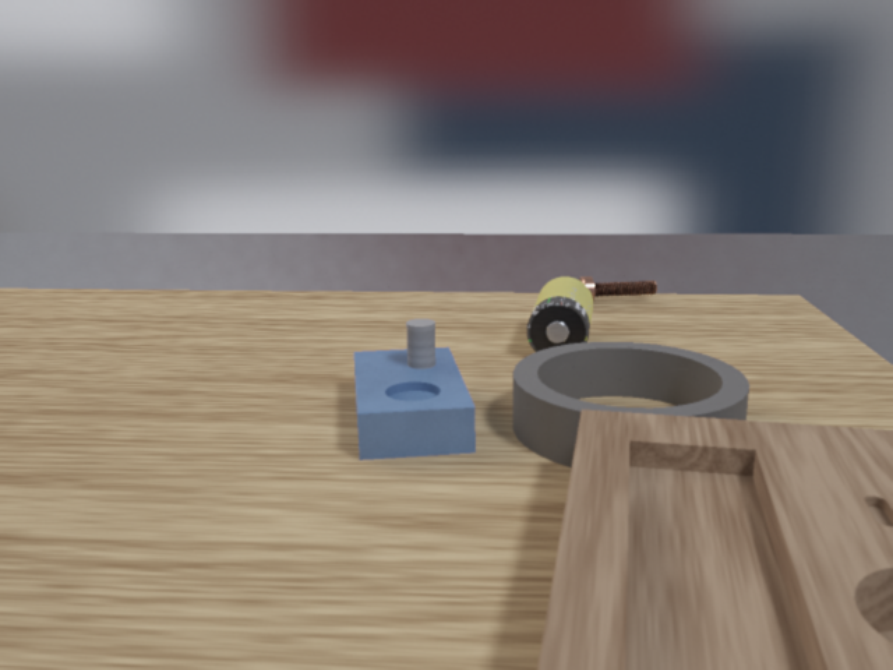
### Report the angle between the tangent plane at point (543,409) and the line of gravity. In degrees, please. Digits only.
1

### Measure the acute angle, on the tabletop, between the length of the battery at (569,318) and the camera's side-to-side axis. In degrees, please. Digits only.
78

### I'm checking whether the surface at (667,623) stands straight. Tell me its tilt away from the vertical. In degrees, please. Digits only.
90

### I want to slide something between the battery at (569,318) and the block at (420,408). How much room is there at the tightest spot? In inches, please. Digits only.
2

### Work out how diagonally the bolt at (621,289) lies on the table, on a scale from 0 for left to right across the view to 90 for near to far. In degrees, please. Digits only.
7

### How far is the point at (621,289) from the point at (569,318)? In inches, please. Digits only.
5

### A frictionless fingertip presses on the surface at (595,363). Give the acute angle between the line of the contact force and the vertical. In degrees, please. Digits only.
90

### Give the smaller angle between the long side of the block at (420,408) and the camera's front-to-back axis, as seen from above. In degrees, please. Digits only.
7

